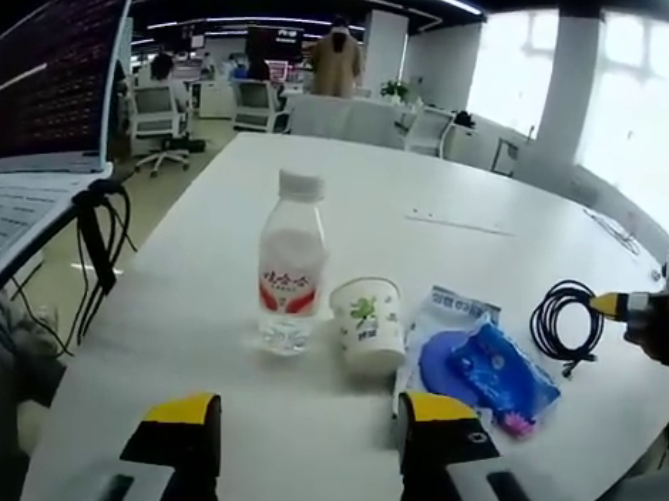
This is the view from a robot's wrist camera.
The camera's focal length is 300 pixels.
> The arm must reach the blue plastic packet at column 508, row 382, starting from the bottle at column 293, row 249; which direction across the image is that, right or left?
right
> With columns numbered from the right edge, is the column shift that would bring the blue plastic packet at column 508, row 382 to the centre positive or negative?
positive
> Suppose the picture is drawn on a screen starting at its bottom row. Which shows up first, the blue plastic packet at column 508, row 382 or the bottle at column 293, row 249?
the blue plastic packet
